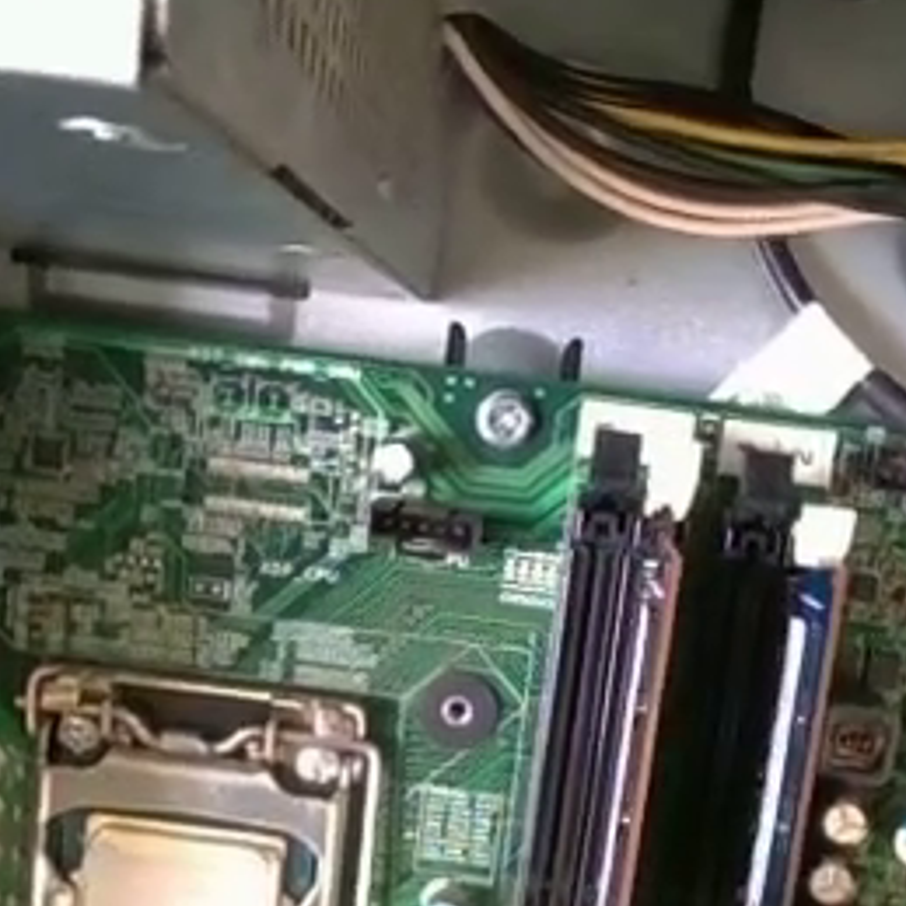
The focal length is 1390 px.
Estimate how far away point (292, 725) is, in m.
0.204
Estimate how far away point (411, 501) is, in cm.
19.7
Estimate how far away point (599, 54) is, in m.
0.197
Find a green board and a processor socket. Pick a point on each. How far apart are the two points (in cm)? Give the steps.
Green board: pixel (141, 501), depth ≈ 20.1 cm
Processor socket: pixel (204, 809), depth ≈ 20.4 cm
Gap across the image ≈ 4.6 cm
Depth gap = 20.4 − 20.1 = 0.3 cm
Distance = √(gap across the image² + depth gap²) = √(4.6² + 0.3²) = 4.6 cm
